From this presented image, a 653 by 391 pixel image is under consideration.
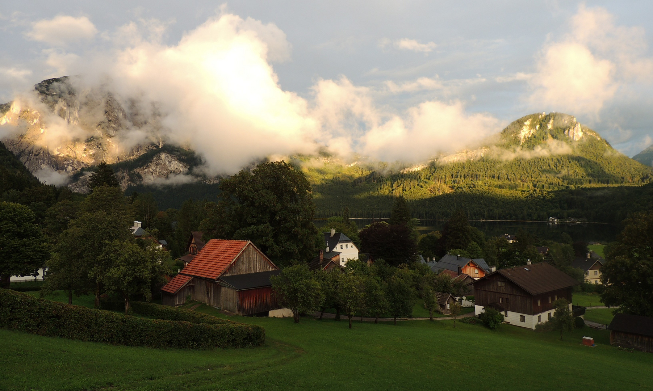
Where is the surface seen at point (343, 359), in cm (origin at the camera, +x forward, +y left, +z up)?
(1719, -88, -846)

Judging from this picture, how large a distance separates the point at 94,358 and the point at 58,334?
3.94 meters

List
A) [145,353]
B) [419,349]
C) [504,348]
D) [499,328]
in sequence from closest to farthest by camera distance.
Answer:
[145,353], [419,349], [504,348], [499,328]

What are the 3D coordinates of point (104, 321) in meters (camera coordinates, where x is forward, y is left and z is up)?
(14.56, 9.69, -5.50)

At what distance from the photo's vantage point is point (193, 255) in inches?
2429

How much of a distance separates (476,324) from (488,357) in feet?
80.8

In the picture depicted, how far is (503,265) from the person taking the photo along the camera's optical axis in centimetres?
7981

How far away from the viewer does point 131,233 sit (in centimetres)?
2900

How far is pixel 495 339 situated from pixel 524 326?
17726mm

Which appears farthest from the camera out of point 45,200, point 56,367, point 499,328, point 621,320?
point 45,200

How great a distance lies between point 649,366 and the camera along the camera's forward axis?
2684 centimetres

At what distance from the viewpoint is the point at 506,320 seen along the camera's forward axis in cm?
4559

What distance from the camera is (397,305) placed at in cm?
3556

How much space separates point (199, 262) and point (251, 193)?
1053 centimetres

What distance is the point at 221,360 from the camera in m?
14.3

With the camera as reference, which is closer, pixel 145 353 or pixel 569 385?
pixel 145 353

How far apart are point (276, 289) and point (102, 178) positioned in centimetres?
7010

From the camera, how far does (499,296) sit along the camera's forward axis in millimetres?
46312

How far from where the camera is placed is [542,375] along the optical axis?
18828 millimetres

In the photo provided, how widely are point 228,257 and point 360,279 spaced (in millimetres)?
12752

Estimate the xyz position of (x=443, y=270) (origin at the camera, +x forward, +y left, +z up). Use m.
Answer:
(67.25, -23.69, -15.17)

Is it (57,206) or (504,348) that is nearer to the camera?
(504,348)

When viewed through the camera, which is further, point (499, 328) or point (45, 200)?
point (45, 200)
